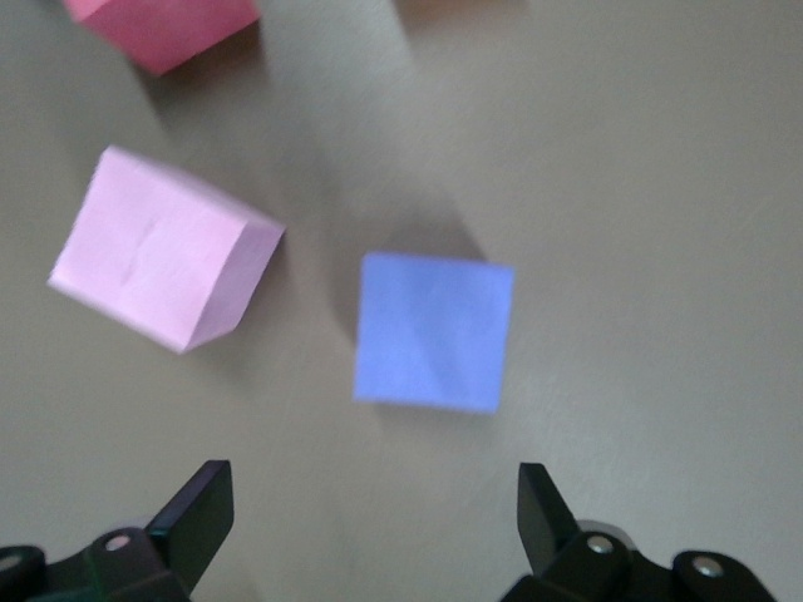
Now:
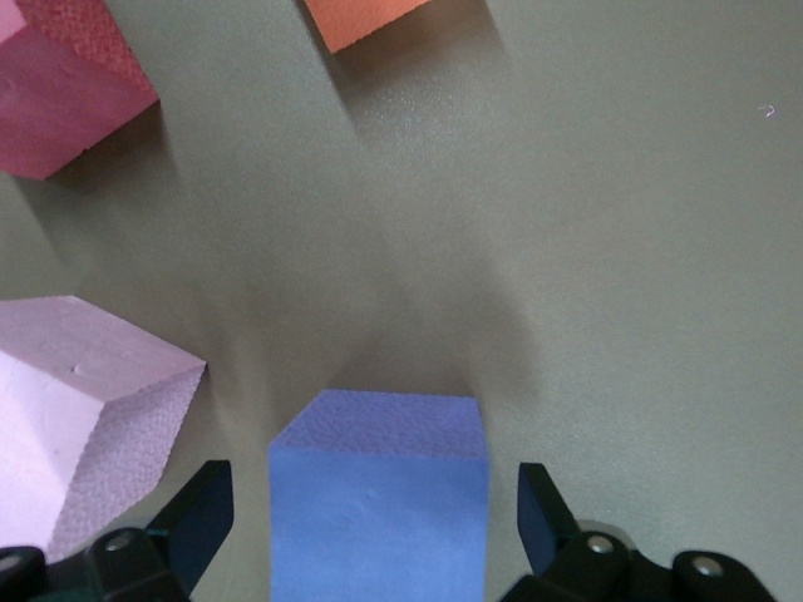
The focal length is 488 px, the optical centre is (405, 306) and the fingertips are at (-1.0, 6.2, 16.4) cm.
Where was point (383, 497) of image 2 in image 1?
[439, 294]
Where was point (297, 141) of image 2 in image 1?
[368, 61]
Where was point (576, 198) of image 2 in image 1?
[571, 118]
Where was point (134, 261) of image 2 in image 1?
[231, 145]
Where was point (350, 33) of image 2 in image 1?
out of view
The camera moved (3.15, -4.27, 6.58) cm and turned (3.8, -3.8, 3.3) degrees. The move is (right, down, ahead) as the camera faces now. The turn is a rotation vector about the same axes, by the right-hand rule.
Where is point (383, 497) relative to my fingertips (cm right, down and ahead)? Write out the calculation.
Match in image 1: (439, 294)
Lens distortion: small
With the camera's turn undone = (439, 294) rotated by (-3.8, 3.8, -3.3) degrees = (472, 324)
Parallax in y = 324 − 497 = -173 px
Pixels from centre = 324 − 306 = 18 px
Depth = (focal length × move down − pixels from centre × move ahead) / parallax = (488 × (-4.27) − 18 × 6.58) / (-173) = (-2083.76 − 118.44) / (-173) = -2202.2 / (-173) = 12.7 cm
Right of the camera = (x − centre x) × depth / focal length = (383 − 405) × 12.7 / 488 = -0.6 cm
Down from the camera = (y − centre y) × depth / focal length = (497 − 306) × 12.7 / 488 = 5.0 cm
From the fingertips = (right, down, depth) − fingertips = (-0.6, 5.0, 12.7) − (-1.0, 6.2, 16.4) = (0.4, -1.2, -3.7) cm
Is that point where the fingertips would close? maybe
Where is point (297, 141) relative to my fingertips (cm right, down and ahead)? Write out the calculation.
Match in image 1: (368, 61)
Lens distortion: small
With the camera's turn undone = (368, 61) rotated by (-3.8, 3.8, -3.3) degrees = (388, 103)
Parallax in x = 388 − 297 = 91 px
Pixels from centre = 388 − 405 = -17 px
Depth = (focal length × move right − pixels from centre × move ahead) / parallax = (488 × 3.15 − (-17) × 6.58) / 91 = (1537.2 − (-111.86)) / 91 = 1649.06 / 91 = 18.1 cm
Right of the camera = (x − centre x) × depth / focal length = (297 − 405) × 18.1 / 488 = -4.0 cm
Down from the camera = (y − centre y) × depth / focal length = (141 − 306) × 18.1 / 488 = -6.1 cm
From the fingertips = (right, down, depth) − fingertips = (-4.0, -6.1, 18.1) − (-1.0, 6.2, 16.4) = (-3.0, -12.3, 1.7) cm
Is that point where the fingertips would close? no
